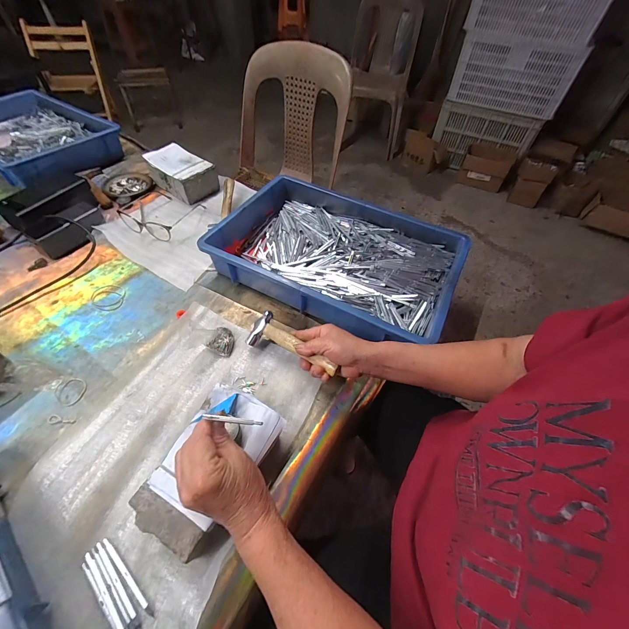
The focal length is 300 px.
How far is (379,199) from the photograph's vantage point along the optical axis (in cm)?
162.5

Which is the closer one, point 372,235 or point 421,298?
point 421,298

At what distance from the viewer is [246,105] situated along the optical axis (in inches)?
37.08

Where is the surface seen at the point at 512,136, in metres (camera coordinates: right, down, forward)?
(0.938, -0.845, 1.411)

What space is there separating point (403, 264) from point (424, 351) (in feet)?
0.71

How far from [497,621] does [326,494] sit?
694 millimetres

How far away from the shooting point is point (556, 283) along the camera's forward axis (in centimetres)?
122.9

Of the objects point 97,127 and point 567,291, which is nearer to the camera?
point 97,127

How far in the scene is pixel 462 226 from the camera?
1422 mm

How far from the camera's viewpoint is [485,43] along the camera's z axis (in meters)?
1.21

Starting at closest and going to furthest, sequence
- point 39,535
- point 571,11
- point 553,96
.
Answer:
point 39,535, point 571,11, point 553,96

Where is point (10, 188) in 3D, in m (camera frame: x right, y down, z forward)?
(-0.698, -0.290, 0.683)

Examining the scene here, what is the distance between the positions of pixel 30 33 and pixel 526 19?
2283 mm

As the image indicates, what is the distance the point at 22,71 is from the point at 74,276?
1.83 m

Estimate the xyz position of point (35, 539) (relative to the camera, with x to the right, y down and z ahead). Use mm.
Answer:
(-291, 234, 310)

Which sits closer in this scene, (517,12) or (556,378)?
(556,378)

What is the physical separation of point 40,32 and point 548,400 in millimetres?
2497

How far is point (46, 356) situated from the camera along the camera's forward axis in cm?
44.8

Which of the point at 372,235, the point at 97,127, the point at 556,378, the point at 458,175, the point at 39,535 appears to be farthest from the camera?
the point at 458,175

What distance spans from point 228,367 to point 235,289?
0.553 feet

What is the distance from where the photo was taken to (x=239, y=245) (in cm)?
61.5

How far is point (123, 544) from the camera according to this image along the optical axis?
323 mm

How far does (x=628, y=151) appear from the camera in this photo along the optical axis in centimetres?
139.8
